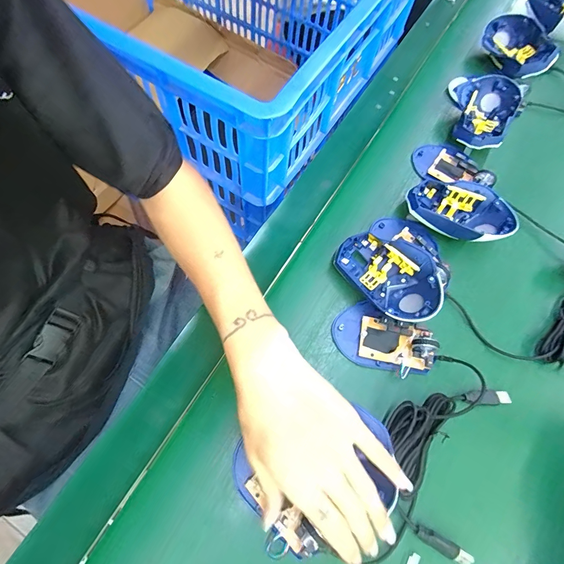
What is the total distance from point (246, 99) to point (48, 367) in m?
0.32

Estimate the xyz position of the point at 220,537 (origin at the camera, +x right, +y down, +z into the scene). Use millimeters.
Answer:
(-55, 226, 307)

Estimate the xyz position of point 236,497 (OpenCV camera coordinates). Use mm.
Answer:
(-42, 197, 316)

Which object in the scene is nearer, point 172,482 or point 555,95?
point 172,482

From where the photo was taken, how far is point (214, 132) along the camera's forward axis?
1.223 feet

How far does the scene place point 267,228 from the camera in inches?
16.17

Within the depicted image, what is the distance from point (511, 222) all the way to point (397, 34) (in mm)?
394

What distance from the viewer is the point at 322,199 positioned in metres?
0.44

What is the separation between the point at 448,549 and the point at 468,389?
14.1 centimetres

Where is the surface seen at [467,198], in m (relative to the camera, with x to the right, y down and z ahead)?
(0.225, -0.102, 0.420)

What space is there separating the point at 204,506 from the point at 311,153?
1.475 feet

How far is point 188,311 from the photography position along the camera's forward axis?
1.506 feet

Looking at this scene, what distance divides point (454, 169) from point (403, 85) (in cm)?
16.8

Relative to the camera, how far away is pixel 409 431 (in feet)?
1.07

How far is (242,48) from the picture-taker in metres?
0.78

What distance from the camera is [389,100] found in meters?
0.51

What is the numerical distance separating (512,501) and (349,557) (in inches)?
7.62

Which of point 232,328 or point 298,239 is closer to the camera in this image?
point 232,328

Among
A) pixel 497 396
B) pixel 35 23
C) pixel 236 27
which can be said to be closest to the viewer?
pixel 35 23

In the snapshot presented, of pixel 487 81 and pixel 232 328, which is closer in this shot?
pixel 232 328

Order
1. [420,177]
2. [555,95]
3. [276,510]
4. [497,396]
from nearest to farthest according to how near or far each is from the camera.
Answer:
[276,510] < [497,396] < [420,177] < [555,95]

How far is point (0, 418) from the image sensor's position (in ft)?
1.07

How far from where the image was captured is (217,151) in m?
0.40
